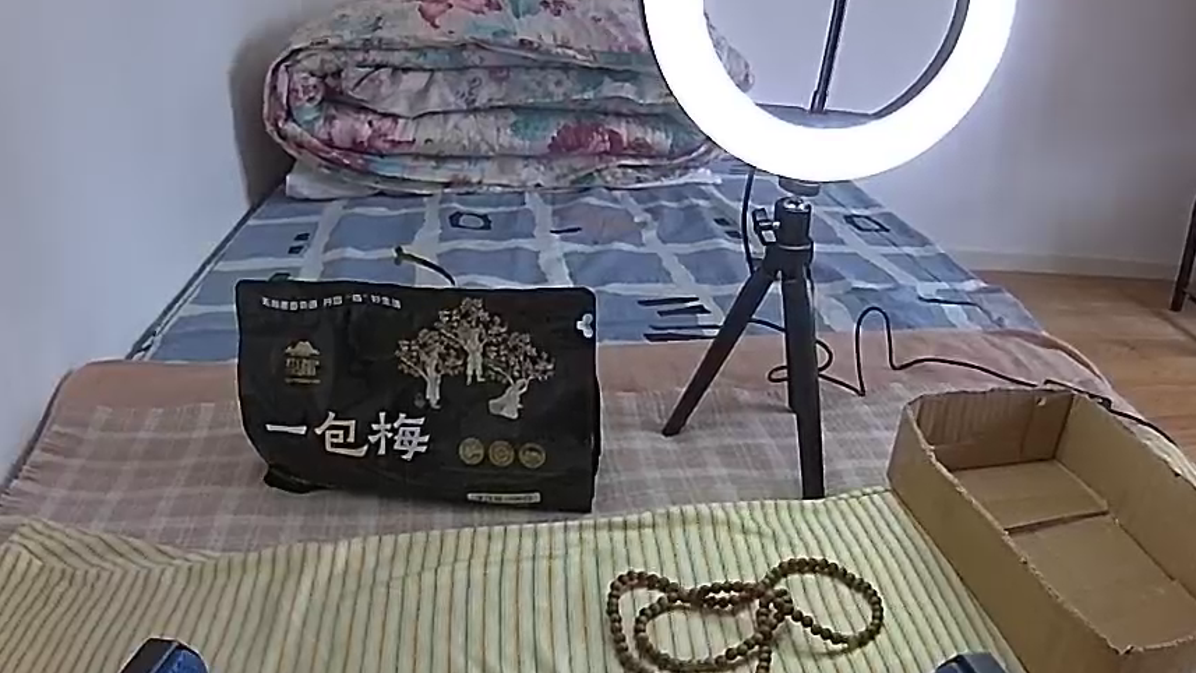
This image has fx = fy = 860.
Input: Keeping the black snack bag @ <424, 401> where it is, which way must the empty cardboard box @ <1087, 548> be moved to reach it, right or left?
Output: Left.
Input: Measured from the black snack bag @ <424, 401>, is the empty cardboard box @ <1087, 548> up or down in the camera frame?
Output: Down.
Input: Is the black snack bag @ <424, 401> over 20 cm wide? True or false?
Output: False.
